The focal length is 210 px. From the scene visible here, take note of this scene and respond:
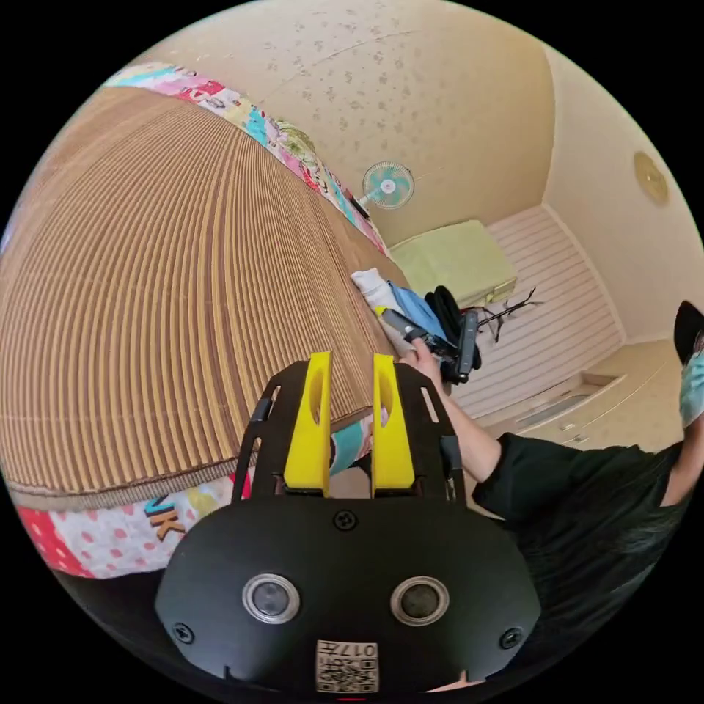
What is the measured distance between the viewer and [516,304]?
1956 millimetres

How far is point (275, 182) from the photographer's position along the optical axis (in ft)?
1.249

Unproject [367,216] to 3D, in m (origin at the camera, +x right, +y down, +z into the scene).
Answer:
(0.087, -1.066, 1.357)

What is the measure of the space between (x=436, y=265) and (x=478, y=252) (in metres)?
0.542

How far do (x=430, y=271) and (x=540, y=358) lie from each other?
70.73 inches

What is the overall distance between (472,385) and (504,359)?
0.534m

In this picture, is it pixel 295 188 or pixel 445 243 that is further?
pixel 445 243

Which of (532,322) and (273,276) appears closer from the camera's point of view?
(273,276)

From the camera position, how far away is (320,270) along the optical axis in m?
0.385

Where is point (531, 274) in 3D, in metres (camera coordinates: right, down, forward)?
(2.330, -1.094, 2.007)

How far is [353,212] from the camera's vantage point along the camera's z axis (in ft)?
3.576

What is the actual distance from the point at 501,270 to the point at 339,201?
1943 millimetres

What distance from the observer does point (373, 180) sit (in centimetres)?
115.9

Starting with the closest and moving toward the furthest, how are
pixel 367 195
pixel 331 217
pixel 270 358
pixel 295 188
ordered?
pixel 270 358
pixel 295 188
pixel 331 217
pixel 367 195

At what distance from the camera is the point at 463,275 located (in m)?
1.981

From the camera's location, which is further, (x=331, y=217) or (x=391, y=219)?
(x=391, y=219)

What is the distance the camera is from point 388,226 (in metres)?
1.938

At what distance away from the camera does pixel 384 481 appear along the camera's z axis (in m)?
0.062

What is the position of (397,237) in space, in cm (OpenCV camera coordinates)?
(48.8, -138.7, 212.8)

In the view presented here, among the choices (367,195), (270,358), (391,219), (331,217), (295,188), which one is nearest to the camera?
(270,358)

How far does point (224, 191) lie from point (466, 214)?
9.108 feet

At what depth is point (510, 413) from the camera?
211.7 cm

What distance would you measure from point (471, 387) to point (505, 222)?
2.425 m
